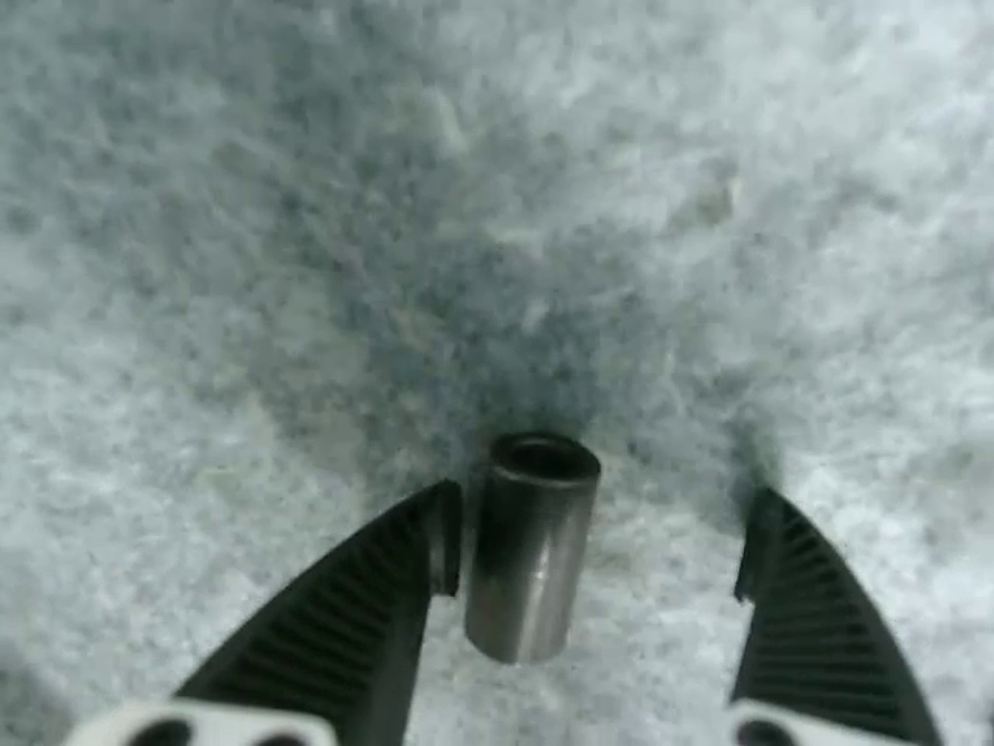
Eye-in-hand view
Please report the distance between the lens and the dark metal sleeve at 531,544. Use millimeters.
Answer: approximately 113 mm
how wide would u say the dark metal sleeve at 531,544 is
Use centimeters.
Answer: approximately 1.8 cm
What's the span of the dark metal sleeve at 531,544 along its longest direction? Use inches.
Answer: approximately 1.6 in
